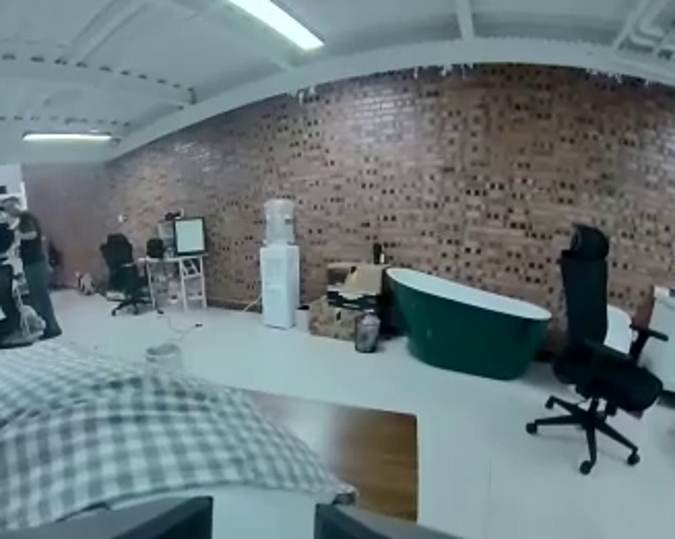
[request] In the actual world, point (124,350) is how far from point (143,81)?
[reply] 298.8 cm
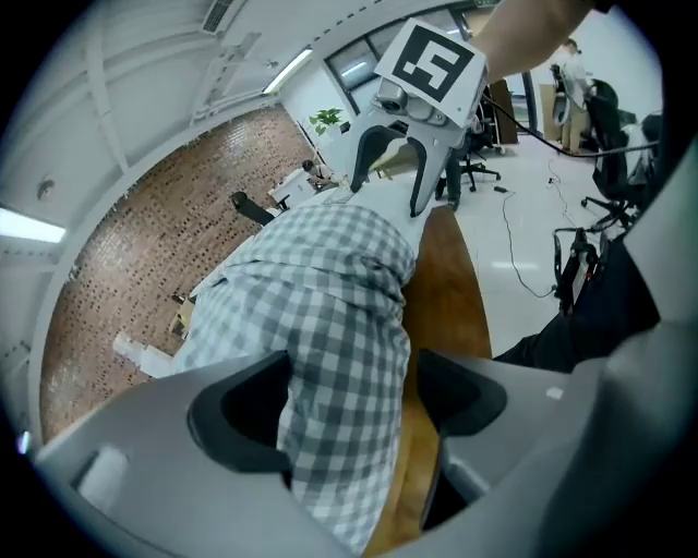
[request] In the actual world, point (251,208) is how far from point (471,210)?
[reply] 254.6 cm
